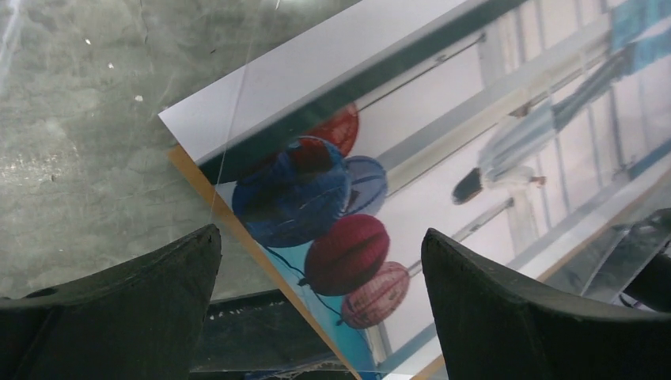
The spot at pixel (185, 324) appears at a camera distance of 4.5 in.
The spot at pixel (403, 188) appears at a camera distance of 8.8 in.
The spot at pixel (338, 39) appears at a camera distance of 6.6 in.
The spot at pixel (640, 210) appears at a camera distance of 15.3 in.
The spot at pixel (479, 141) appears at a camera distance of 9.3 in.
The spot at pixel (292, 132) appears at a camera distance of 7.0 in.
